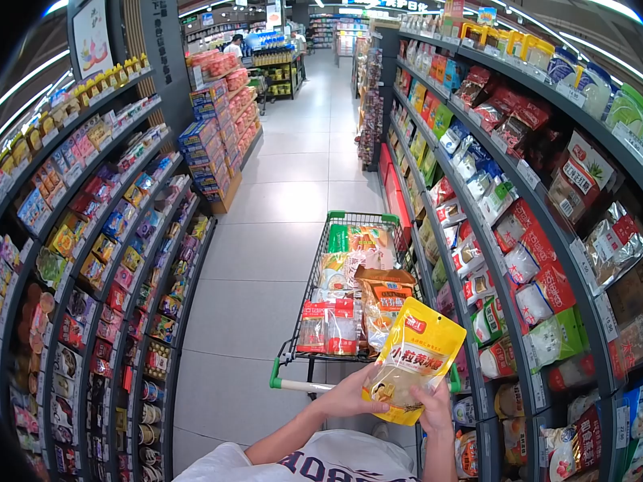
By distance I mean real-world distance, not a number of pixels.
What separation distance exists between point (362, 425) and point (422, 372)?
1.154 m

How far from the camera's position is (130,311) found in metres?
1.041

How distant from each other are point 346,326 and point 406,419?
43.1 cm

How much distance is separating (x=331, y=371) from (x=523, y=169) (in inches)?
57.41

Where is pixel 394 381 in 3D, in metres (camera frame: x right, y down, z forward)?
(0.127, 0.252, 0.380)

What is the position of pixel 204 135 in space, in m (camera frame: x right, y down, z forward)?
(-0.982, -0.884, 1.765)

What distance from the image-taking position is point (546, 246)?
1.608 ft

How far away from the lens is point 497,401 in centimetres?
59.0

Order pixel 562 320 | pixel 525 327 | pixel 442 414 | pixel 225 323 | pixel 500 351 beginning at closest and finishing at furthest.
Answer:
pixel 442 414, pixel 562 320, pixel 525 327, pixel 500 351, pixel 225 323

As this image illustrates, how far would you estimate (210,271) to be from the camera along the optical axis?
1878mm

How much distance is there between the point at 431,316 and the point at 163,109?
230.3cm

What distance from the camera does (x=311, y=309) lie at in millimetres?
817

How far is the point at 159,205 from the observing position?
4.872ft

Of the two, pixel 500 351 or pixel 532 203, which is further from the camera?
pixel 500 351

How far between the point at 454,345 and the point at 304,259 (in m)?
1.563

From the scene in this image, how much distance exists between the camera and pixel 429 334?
0.410m

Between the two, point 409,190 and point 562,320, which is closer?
point 562,320

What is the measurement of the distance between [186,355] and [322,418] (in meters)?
1.580

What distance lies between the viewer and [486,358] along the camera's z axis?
0.667m

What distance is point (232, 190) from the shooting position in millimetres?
2387

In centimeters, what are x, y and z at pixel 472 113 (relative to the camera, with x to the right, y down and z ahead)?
(57.5, -50.8, 73.8)

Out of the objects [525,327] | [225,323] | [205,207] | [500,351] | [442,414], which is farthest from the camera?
[205,207]

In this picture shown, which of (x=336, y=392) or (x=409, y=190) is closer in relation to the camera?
(x=336, y=392)
